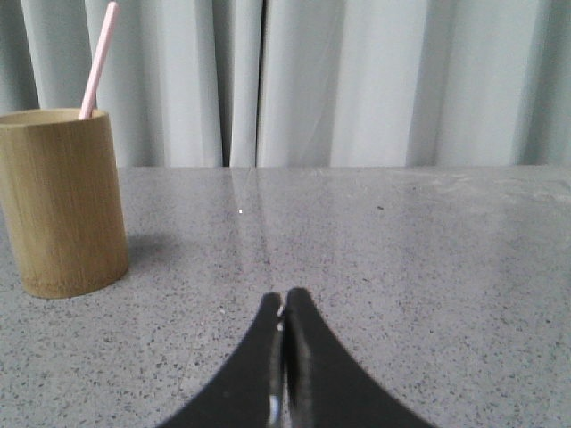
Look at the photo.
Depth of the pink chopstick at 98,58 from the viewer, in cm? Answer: 36.1
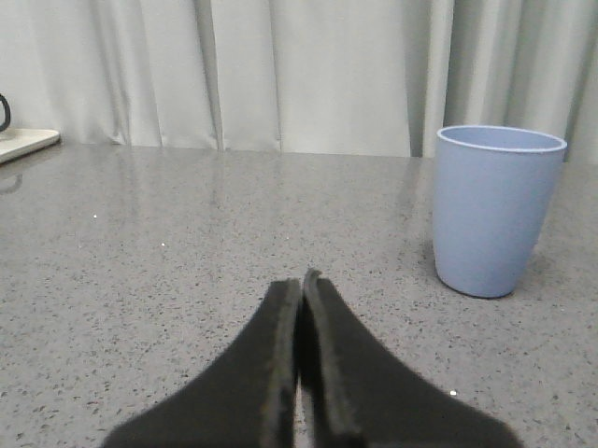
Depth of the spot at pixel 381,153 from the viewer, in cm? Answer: 69.1
